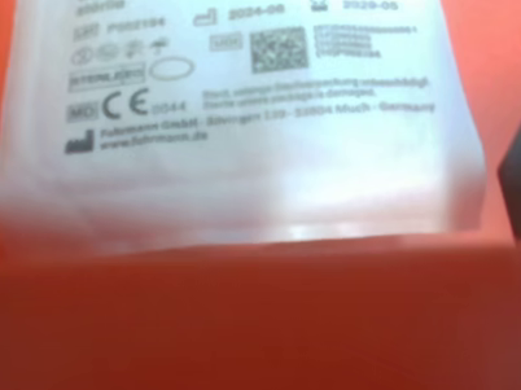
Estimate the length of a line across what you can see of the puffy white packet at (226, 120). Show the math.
True size ≈ 7.0 cm
Opposite edges: (3, 120), (472, 120)
Apparent size = 472 - 3 = 469 px
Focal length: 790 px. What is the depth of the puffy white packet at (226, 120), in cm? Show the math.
Distance = focal length × true size / apparent size = 790 × 7.0 / 469 = 11.8 cm
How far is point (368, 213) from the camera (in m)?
0.11
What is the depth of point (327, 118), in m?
0.11
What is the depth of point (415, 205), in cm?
10.9
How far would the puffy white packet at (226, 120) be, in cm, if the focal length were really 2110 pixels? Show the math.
Distance = focal length × true size / apparent size = 2110 × 7.0 / 469 = 31.5 cm
